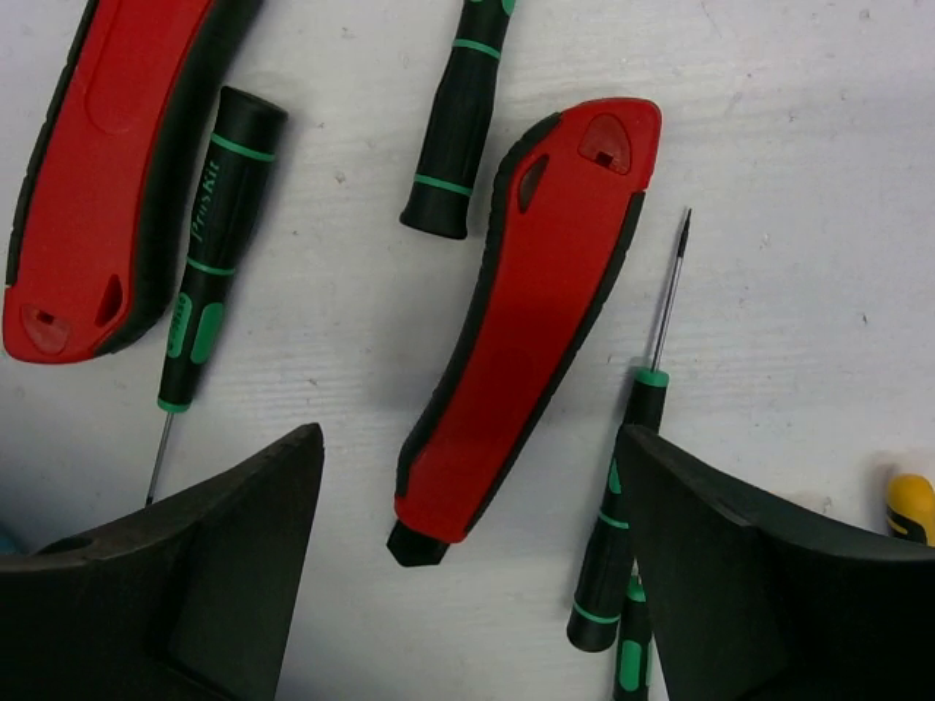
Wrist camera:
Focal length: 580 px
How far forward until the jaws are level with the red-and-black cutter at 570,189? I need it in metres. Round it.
0.05 metres.
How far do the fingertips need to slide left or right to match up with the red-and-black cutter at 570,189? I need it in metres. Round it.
Right by 0.03 metres.
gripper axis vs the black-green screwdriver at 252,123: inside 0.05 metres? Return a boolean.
False
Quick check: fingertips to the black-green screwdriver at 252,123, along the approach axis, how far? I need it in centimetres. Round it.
6 centimetres.
